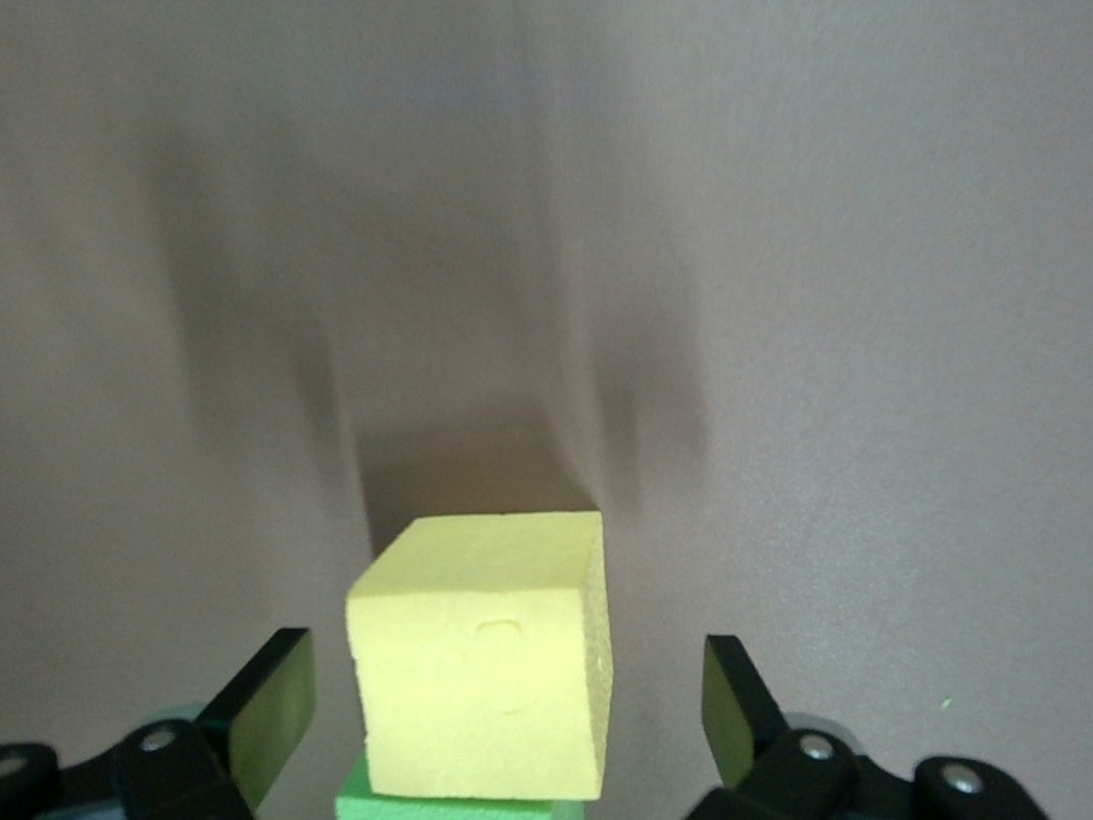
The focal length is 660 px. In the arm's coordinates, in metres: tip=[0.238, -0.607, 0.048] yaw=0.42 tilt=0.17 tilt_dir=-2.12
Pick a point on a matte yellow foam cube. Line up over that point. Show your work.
Matte yellow foam cube: pixel (480, 632)
Where the gripper would land: (510, 667)
Offset right in the image ≈ -0.004 m
Offset up in the image ≈ 0.015 m
Image right, in the arm's axes = (cos(yaw), sin(yaw)) = (cos(0.42), sin(0.42)) = (0.913, 0.408)
Image up, in the arm's axes = (-sin(yaw), cos(yaw)) = (-0.408, 0.913)
Move = offset right × image right + offset up × image up = -0.004 × (0.913, 0.408) + 0.015 × (-0.408, 0.913) = (-0.010, 0.012) m
Goal = tip + move = (0.238, -0.607) + (-0.010, 0.012) = (0.228, -0.595) m
Length of the move = √((-0.010)² + 0.012²) = 0.016 m
Lined up before moving (within 0.02 m)? 0.016 < 0.02, so yes
